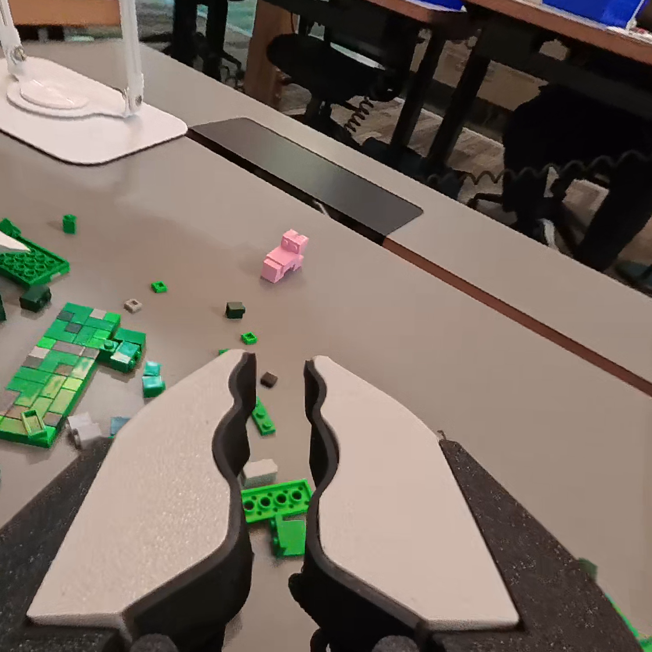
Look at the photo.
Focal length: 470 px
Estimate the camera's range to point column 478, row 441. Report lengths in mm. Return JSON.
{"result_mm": 284}
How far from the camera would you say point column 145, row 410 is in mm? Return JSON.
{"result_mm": 96}
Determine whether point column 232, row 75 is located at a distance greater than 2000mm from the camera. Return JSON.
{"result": true}
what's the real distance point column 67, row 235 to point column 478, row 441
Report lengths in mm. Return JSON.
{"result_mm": 308}
